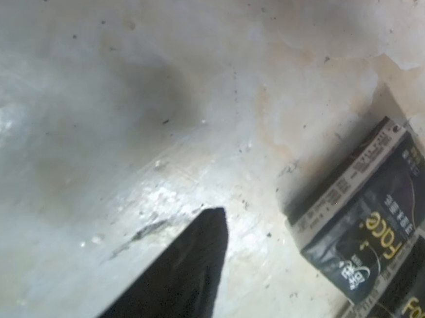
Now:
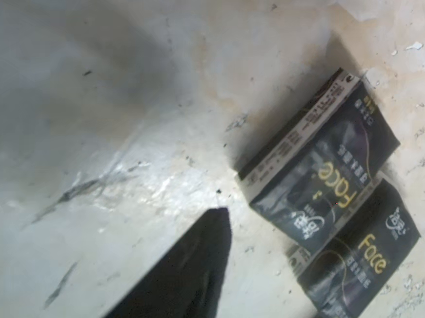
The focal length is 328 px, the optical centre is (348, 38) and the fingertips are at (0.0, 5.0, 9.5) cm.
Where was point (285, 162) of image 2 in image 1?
[335, 211]
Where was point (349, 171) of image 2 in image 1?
[395, 221]
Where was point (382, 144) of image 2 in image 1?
out of view
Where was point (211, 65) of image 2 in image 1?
[269, 114]
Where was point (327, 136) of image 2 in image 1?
[375, 186]
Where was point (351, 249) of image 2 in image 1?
[394, 315]
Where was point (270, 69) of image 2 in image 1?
[321, 117]
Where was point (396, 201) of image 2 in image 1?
out of view
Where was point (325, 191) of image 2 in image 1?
[372, 241]
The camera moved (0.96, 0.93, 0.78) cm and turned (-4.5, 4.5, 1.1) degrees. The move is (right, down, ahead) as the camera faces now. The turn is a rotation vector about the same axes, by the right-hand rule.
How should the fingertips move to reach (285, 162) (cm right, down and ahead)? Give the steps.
Same point in image 1: (335, 211)
Lens distortion: small
Without the rotation = (335, 211) rotated by (4.5, -4.5, -1.1) degrees = (313, 181)
Parallax in x = 313 - 285 = 28 px
Pixels from centre = 313 - 348 = -35 px
Depth = (focal length · move right - pixels from centre · move ahead) / parallax = (328 · 0.96 - (-35) · 0.78) / 28 = (314.88 - (-27.3)) / 28 = 342.18 / 28 = 12.2 cm
Right of the camera ≈ -2.3 cm
Down from the camera ≈ 4.3 cm
From the fingertips = (right, down, depth) - fingertips = (-2.3, 4.3, 12.2) - (0.0, 5.0, 9.5) = (-2.3, -0.7, 2.7) cm
Between the fingers? no
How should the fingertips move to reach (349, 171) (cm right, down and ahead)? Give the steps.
Same point in image 1: (395, 221)
Lens distortion: small
Without the rotation = (395, 221) rotated by (4.5, -4.5, -1.1) degrees = (371, 187)
Parallax in x = 371 - 349 = 22 px
Pixels from centre = 371 - 348 = 23 px
Depth = (focal length · move right - pixels from centre · move ahead) / parallax = (328 · 0.96 - 23 · 0.78) / 22 = (314.88 - 17.94) / 22 = 296.94 / 22 = 13.5 cm
Right of the camera ≈ 0.0 cm
Down from the camera ≈ 5.1 cm
From the fingertips = (right, down, depth) - fingertips = (0.0, 5.1, 13.5) - (0.0, 5.0, 9.5) = (0.0, 0.1, 4.0) cm
Between the fingers? no
